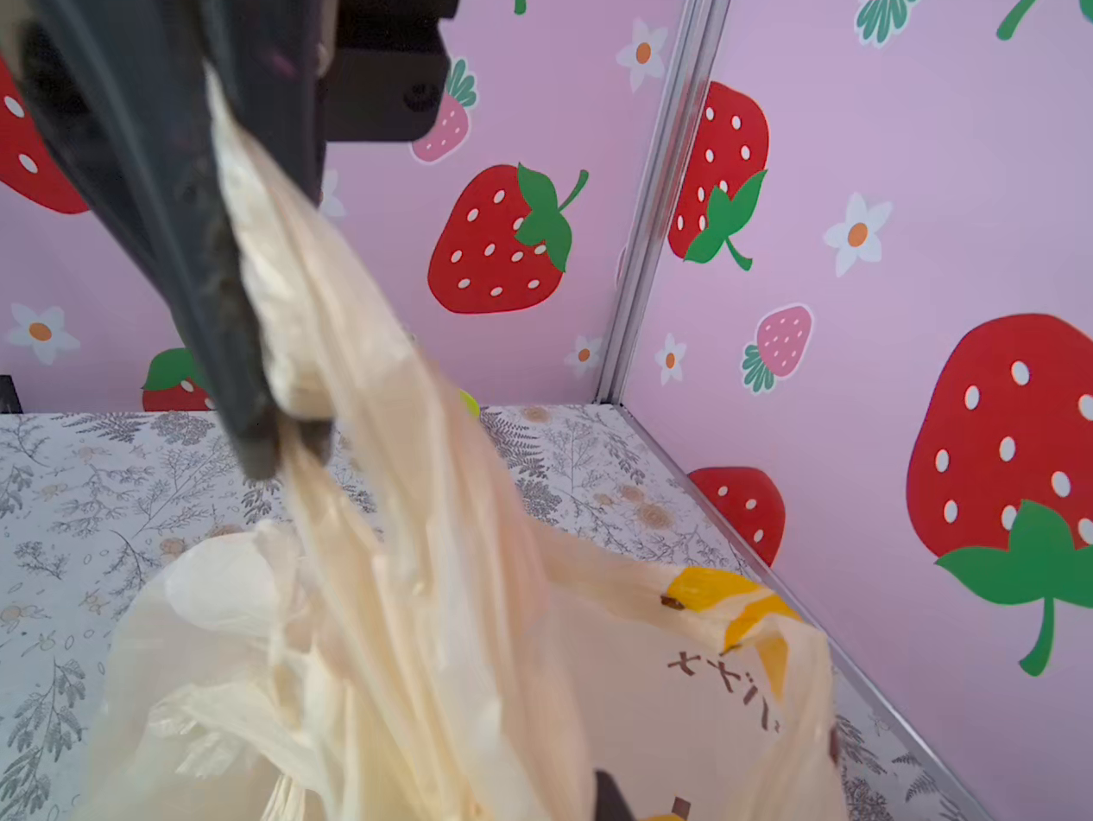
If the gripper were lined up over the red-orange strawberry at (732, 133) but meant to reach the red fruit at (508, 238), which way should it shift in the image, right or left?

left

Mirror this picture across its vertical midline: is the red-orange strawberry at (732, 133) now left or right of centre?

left

